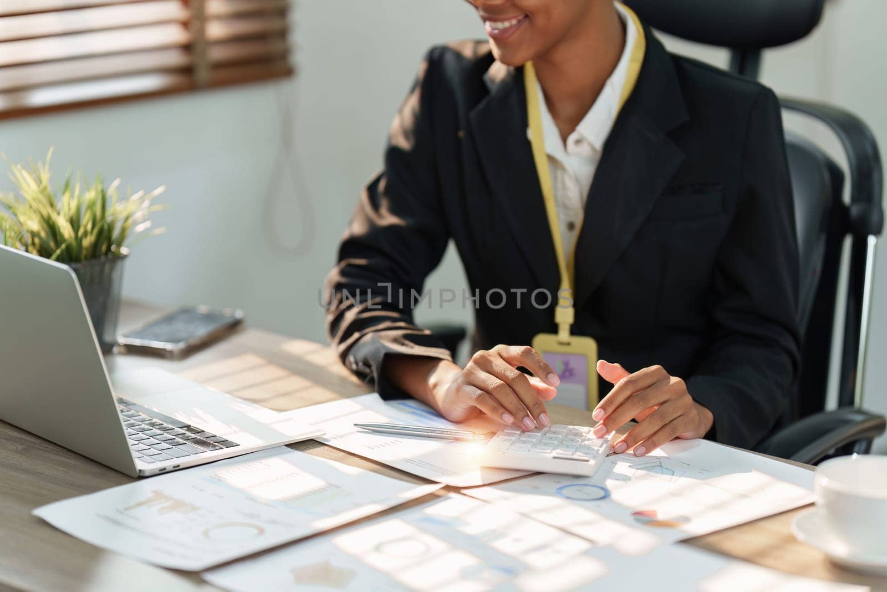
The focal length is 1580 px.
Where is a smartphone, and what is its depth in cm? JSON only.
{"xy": [182, 332], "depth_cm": 175.8}
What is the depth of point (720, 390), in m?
1.582
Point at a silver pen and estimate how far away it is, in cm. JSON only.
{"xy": [421, 430], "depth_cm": 147.4}
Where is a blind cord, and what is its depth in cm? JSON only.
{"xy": [292, 185], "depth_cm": 263.3}
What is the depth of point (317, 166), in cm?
268.0
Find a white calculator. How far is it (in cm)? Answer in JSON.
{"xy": [546, 449], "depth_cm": 138.8}
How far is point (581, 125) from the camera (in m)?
1.793
